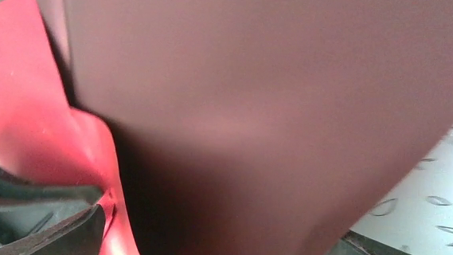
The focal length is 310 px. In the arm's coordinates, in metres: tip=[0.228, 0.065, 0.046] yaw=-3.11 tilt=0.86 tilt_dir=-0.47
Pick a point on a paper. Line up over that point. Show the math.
Paper: pixel (412, 220)
Going straight down, the gripper lands at: (241, 189)
Offset right in the image ≈ 0.077 m
Offset up in the image ≈ 0.018 m (measured in the arm's xy plane; from this camera angle, the point appears below the landing spot)
Image right, in the arm's axes = (cos(yaw), sin(yaw)) = (cos(-3.11), sin(-3.11)) = (-1.000, -0.032)
Image up, in the arm's axes = (-sin(yaw), cos(yaw)) = (0.032, -1.000)
Move = offset right * image right + offset up * image up = 0.077 * (-1.000, -0.032) + 0.018 * (0.032, -1.000) = (-0.076, -0.020) m
Goal = tip + move = (0.228, 0.065) + (-0.076, -0.020) = (0.152, 0.045) m
Length of the move = sqrt((-0.076)^2 + (-0.020)^2) = 0.079 m
Already lined up (within 0.02 m)? 0.079 >= 0.02, so no
